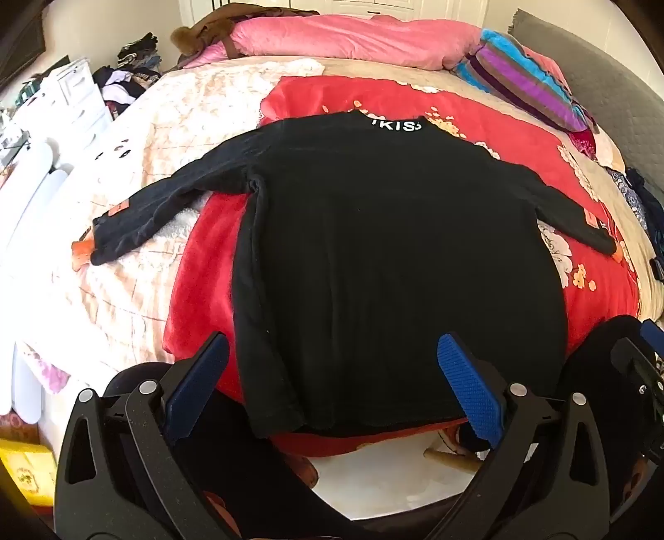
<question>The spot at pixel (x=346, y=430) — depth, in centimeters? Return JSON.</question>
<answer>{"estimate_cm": 19}</answer>
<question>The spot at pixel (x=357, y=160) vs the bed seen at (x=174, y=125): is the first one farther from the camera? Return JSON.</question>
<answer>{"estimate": false}</answer>
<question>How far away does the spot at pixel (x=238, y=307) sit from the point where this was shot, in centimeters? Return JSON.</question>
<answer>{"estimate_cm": 20}</answer>
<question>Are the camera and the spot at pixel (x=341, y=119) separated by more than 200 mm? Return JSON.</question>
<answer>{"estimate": true}</answer>
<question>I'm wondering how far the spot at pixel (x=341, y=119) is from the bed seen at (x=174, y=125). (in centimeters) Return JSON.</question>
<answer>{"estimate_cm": 37}</answer>
